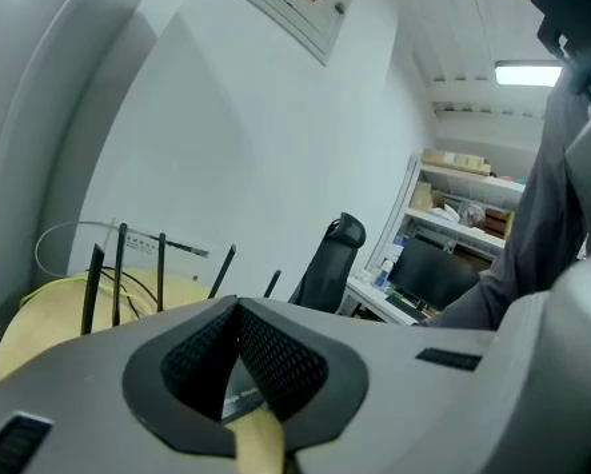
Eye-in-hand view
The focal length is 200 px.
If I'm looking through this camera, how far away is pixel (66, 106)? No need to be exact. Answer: Around 23 cm
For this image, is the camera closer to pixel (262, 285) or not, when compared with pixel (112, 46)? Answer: No
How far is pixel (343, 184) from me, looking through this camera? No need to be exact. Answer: Around 91 cm
